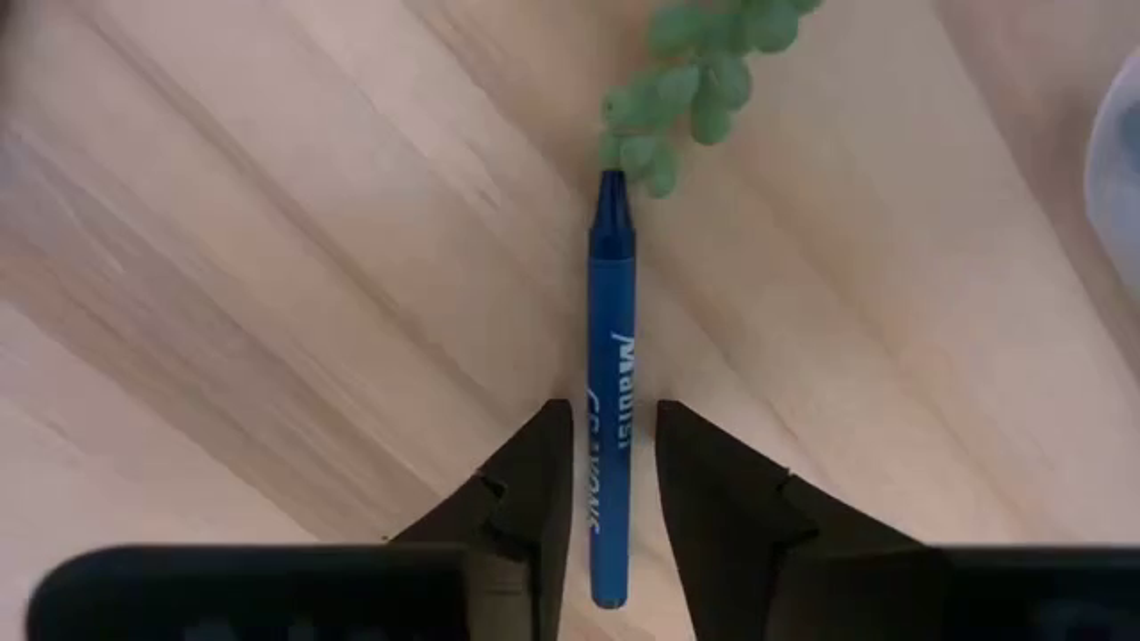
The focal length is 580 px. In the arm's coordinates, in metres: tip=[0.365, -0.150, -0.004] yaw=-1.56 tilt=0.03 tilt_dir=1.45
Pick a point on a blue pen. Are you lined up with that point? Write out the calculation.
Blue pen: at (611, 385)
Where the gripper would land: (621, 422)
Gap right in the picture ≈ -0.003 m
Gap up in the picture ≈ 0.012 m
Picture right, in the arm's axes = (cos(yaw), sin(yaw)) = (cos(-1.56), sin(-1.56)) = (0.011, -1.000)
Picture up, in the arm's axes = (-sin(yaw), cos(yaw)) = (1.000, 0.011)
Move = gap right × picture right + gap up × picture up = -0.003 × (0.011, -1.000) + 0.012 × (1.000, 0.011) = (0.012, 0.003) m
Goal = tip + move = (0.365, -0.150) + (0.012, 0.003) = (0.377, -0.147) m
Length of the move = √(0.012² + 0.003²) = 0.012 m
Lined up (within 0.02 m)? 0.012 < 0.02, so yes
